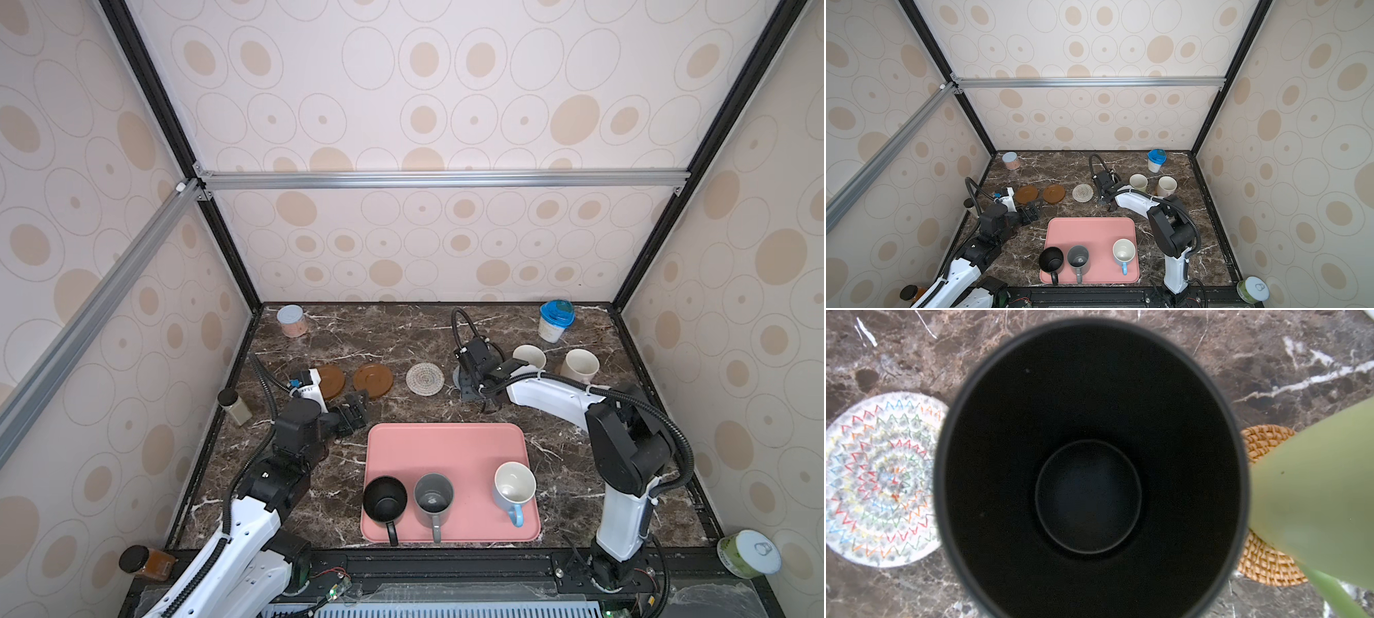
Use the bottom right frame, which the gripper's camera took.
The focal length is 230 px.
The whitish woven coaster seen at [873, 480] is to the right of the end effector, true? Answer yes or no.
no

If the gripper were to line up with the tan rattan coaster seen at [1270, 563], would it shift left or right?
right

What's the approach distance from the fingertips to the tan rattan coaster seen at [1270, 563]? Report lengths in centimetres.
5.1 centimetres

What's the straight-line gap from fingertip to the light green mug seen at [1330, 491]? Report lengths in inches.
4.1 inches

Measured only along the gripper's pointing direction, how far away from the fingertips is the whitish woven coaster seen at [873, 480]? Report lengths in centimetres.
6.5 centimetres

